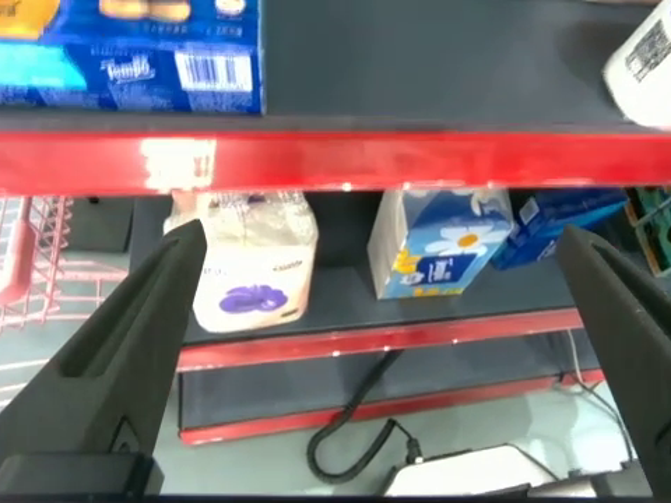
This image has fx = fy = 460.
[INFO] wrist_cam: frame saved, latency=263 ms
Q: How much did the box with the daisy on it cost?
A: The photo doesn't show a readable price, so I can't tell what it cost.
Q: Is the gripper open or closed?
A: The gripper is open, with its two fingers spread wide apart.
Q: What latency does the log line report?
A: 263 ms
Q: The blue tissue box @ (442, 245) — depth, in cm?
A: 55.3 centimetres
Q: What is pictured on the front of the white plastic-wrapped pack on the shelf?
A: It has a purple picture printed on it.
